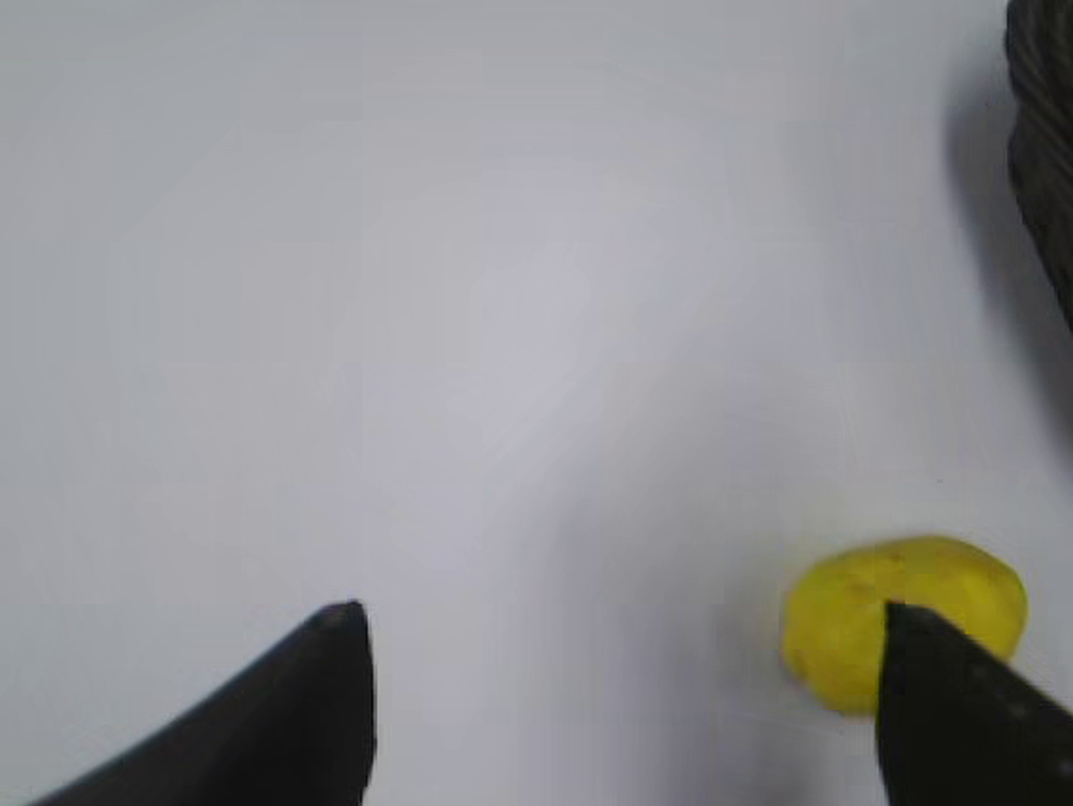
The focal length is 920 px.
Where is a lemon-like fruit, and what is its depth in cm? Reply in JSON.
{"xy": [832, 646], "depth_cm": 30.2}
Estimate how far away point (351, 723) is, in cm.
11.1
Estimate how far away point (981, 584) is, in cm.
29.9
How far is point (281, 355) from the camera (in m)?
0.37
